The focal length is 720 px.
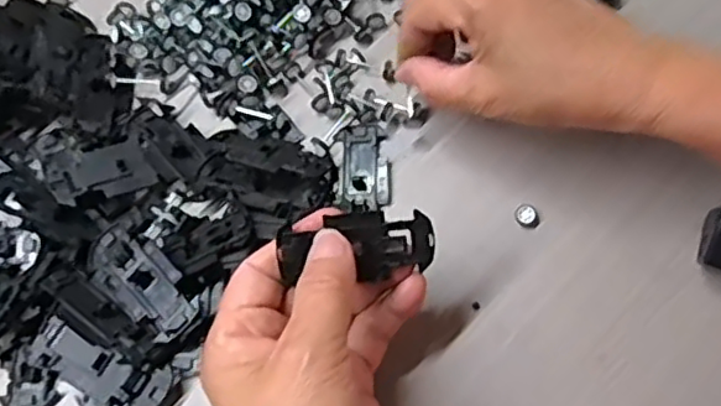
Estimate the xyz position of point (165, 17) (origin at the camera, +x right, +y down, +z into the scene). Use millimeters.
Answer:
(-101, -99, 417)

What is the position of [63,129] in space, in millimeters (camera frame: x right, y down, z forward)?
(-147, -37, 404)

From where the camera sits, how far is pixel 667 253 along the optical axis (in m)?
0.34

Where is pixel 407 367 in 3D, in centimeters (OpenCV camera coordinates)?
(2.3, 7.8, 34.2)

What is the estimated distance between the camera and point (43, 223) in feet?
1.24

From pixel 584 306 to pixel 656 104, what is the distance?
10.5 centimetres

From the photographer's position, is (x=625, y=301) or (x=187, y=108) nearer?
(x=625, y=301)

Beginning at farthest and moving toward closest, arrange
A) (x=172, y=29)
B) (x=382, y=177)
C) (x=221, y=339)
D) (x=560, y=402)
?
(x=172, y=29) → (x=382, y=177) → (x=560, y=402) → (x=221, y=339)

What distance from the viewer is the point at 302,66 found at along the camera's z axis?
41.3 cm

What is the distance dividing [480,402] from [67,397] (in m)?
0.19

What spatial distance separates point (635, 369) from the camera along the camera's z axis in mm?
323

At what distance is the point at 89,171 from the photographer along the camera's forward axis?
388mm

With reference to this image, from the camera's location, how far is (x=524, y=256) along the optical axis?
350 millimetres

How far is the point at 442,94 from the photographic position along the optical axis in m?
0.35

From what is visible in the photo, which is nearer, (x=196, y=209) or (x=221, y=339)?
(x=221, y=339)

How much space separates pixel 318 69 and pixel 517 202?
0.435 ft

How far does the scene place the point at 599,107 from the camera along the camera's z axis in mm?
302

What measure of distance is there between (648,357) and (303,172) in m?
0.19

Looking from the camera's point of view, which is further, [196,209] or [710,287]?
[196,209]

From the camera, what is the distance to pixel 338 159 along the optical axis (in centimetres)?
38.8

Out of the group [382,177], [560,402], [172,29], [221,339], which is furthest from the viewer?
[172,29]

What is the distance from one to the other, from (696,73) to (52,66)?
0.33 metres

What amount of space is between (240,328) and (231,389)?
2.6 centimetres
